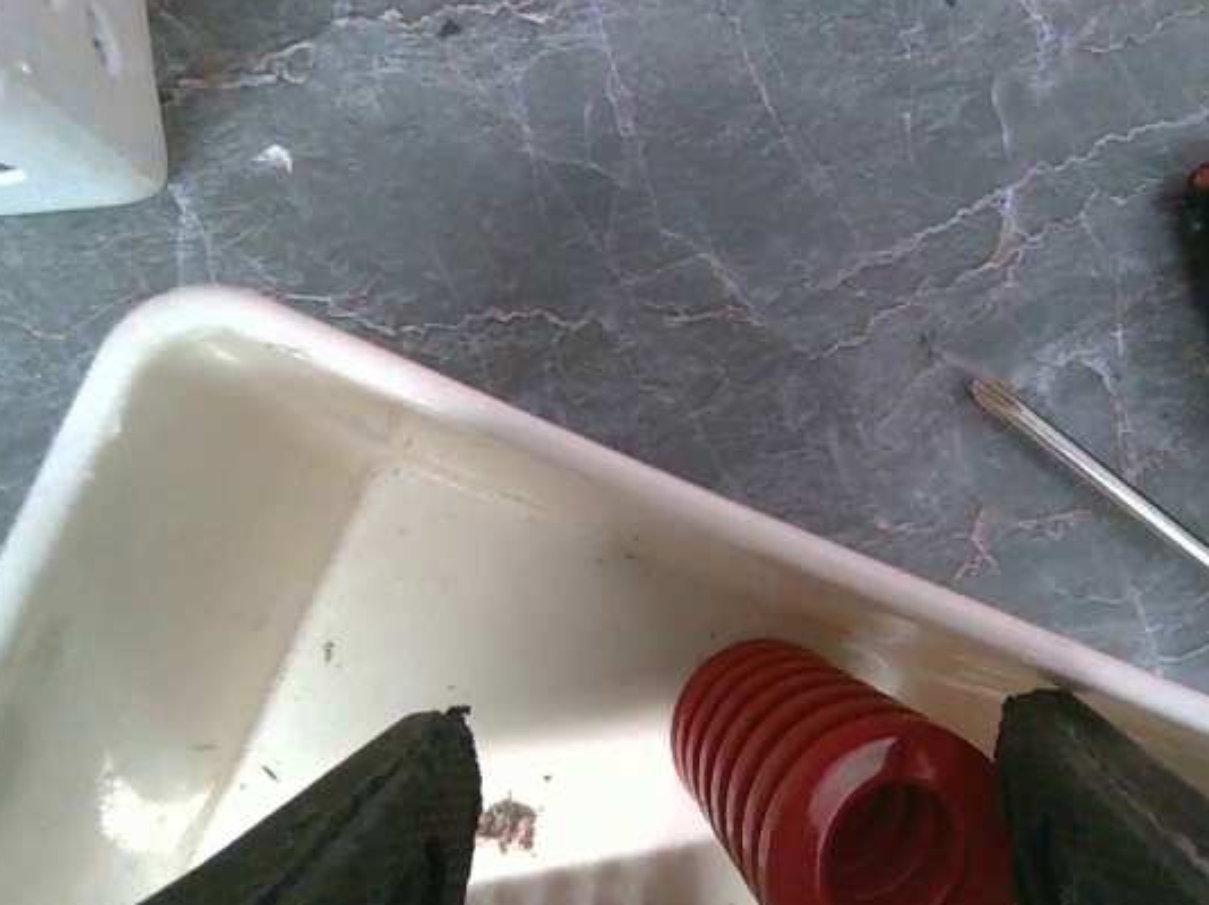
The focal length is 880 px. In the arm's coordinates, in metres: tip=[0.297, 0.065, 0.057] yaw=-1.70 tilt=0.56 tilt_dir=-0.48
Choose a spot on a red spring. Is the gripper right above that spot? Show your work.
Red spring: pixel (854, 817)
Spot straight below the gripper: (664, 679)
Error right in the picture ≈ 0.015 m
Error up in the picture ≈ -0.008 m
Picture right, in the arm's axes = (cos(yaw), sin(yaw)) = (cos(-1.70), sin(-1.70)) = (-0.129, -0.992)
Picture up, in the arm's axes = (-sin(yaw), cos(yaw)) = (0.992, -0.129)
Move = error right * picture right + error up * picture up = 0.015 * (-0.129, -0.992) + (-0.008) * (0.992, -0.129) = (-0.010, -0.014) m
Goal = tip + move = (0.297, 0.065) + (-0.010, -0.014) = (0.287, 0.051) m
Distance to move = sqrt((-0.010)^2 + (-0.014)^2) = 0.017 m
Lined up (within 0.02 m)? 0.017 < 0.02, so yes
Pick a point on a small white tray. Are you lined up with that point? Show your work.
Small white tray: pixel (295, 596)
Spot straight below the gripper: (664, 679)
Error right in the picture ≈ -0.053 m
Error up in the picture ≈ 0.013 m
Picture right, in the arm's axes = (cos(yaw), sin(yaw)) = (cos(-1.70), sin(-1.70)) = (-0.129, -0.992)
Picture up, in the arm's axes = (-sin(yaw), cos(yaw)) = (0.992, -0.129)
Move = error right * picture right + error up * picture up = -0.053 * (-0.129, -0.992) + 0.013 * (0.992, -0.129) = (0.020, 0.051) m
Goal = tip + move = (0.297, 0.065) + (0.020, 0.051) = (0.317, 0.116) m
Distance to move = sqrt(0.020^2 + 0.051^2) = 0.055 m
Lined up (within 0.02 m)? 0.055 >= 0.02, so no
